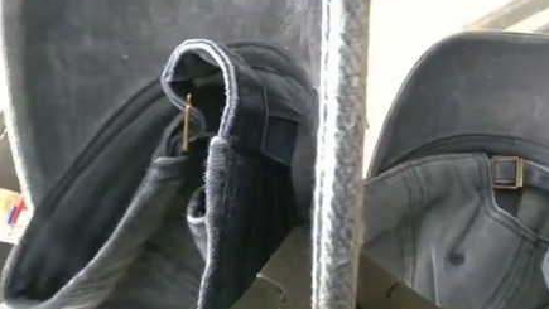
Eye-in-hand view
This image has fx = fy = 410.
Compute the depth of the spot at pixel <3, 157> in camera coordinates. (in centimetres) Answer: About 258.7 cm.
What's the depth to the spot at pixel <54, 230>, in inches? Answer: About 5.7 in.
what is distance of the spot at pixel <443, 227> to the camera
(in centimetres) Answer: About 26.1 cm.
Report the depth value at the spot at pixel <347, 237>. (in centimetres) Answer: About 6.3 cm.
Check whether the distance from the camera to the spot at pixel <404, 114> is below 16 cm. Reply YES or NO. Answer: NO.
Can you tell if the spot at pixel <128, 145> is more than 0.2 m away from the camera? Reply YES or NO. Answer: NO.
